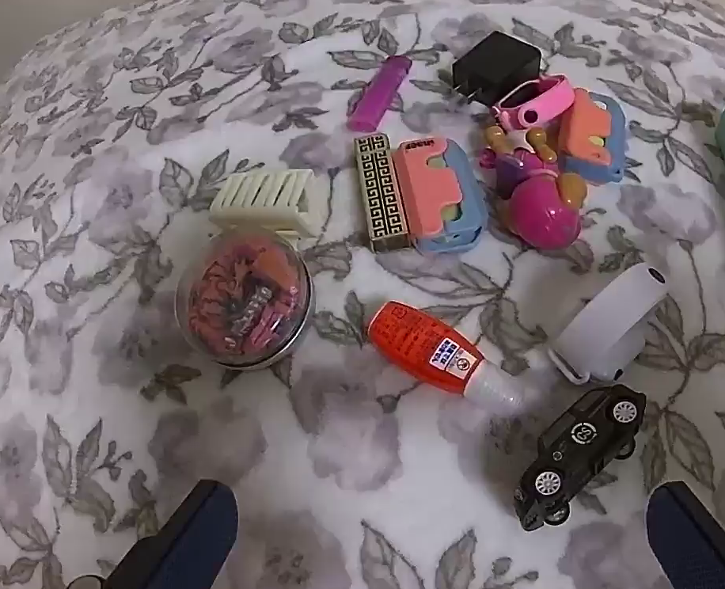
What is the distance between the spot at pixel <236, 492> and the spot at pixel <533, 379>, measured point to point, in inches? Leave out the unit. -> 6.0
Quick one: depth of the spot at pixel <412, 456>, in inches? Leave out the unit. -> 8.2
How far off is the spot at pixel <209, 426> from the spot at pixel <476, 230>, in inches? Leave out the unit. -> 6.7
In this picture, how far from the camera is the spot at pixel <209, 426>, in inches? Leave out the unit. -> 9.1
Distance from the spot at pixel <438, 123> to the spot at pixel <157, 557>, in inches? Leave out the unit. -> 11.6
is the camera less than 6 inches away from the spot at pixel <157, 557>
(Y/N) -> Y
